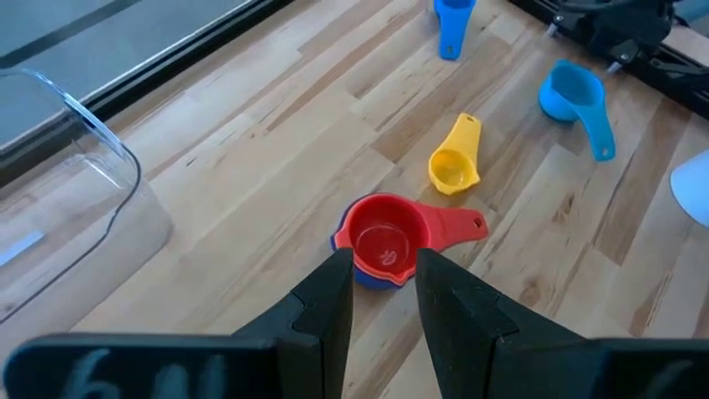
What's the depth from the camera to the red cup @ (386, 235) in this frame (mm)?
Approximately 315 mm.
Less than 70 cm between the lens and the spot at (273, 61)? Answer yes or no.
Yes.
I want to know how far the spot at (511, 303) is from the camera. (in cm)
Approximately 7.1 cm.
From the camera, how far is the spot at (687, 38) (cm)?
Approximately 58.7 cm.
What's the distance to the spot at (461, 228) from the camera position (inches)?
Approximately 13.2 in.
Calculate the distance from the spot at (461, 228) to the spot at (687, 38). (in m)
Approximately 0.592 m.
